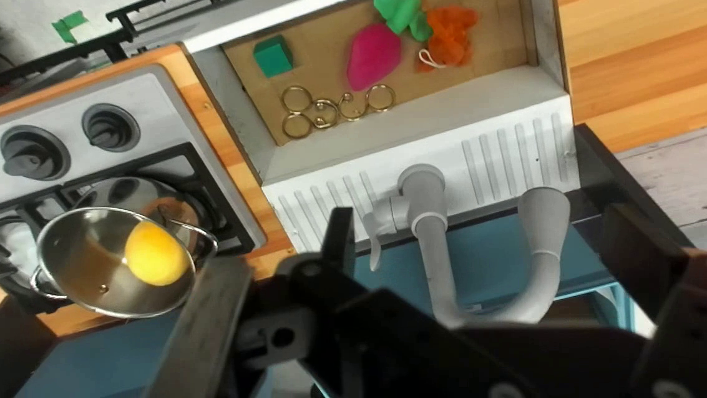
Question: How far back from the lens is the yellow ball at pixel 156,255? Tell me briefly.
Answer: The depth of the yellow ball at pixel 156,255 is 15.6 in.

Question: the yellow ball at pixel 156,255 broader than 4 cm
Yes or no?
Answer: yes

